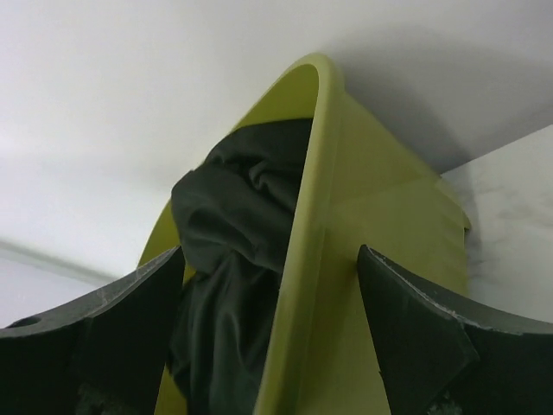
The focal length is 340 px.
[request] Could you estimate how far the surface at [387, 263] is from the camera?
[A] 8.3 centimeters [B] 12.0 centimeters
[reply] [B]
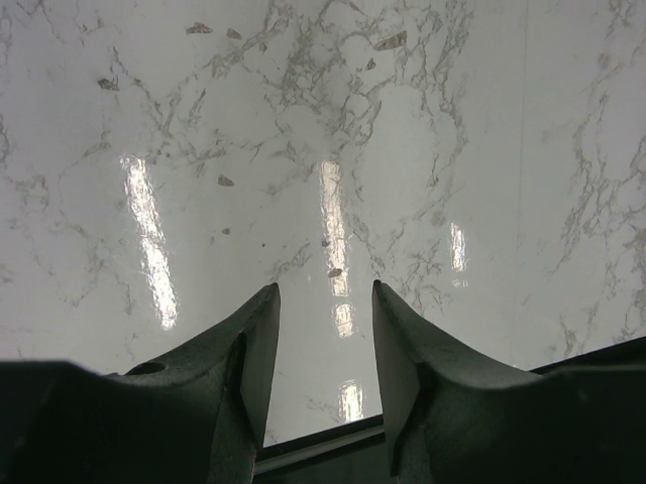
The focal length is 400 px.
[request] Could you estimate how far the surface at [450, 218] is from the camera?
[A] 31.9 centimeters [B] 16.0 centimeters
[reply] [A]
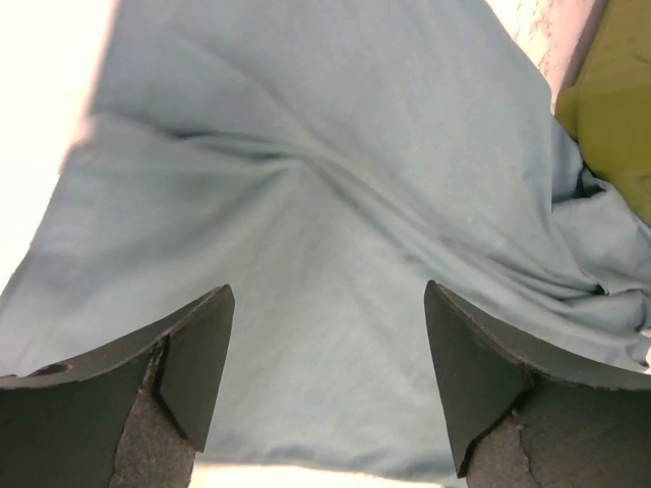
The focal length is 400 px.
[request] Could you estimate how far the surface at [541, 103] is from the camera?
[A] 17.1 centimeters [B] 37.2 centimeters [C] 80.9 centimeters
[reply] [B]
